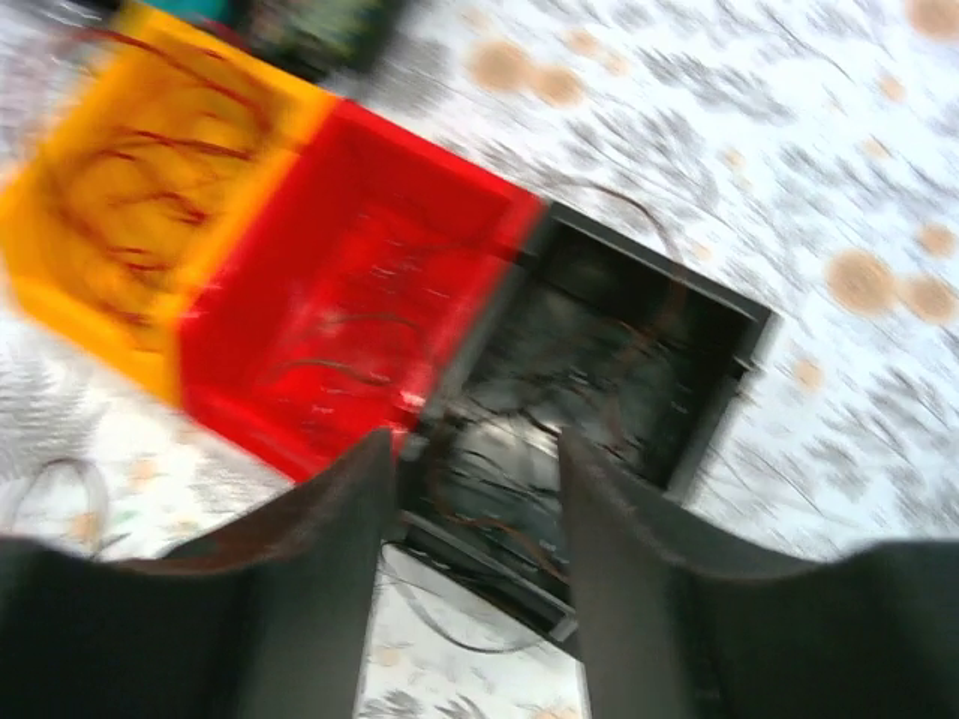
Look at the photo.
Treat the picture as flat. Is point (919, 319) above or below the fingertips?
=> above
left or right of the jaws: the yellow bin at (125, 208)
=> left
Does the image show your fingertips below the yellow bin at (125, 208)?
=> yes
